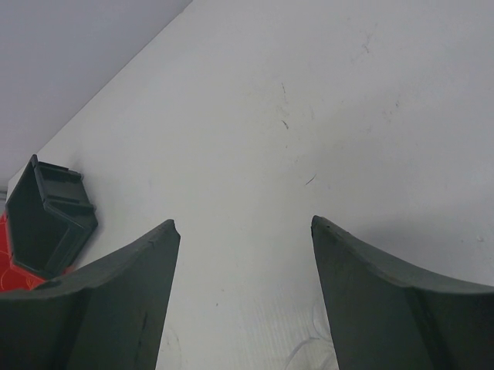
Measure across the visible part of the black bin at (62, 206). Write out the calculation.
True size ~ 17.7 cm
Edges: (23, 267), (74, 172)
Size in pixels = sqrt((74 - 23)**2 + (267 - 172)**2) = 108 px
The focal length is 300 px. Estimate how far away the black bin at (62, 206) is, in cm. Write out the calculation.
Depth = focal length * true size / size in pixels = 300 * 17.7 / 108 = 49.2 cm
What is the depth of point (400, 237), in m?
0.23
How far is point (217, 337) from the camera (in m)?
0.30
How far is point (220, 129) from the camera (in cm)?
36.8
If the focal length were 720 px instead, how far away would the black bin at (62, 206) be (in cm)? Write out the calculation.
Depth = focal length * true size / size in pixels = 720 * 17.7 / 108 = 118.0 cm
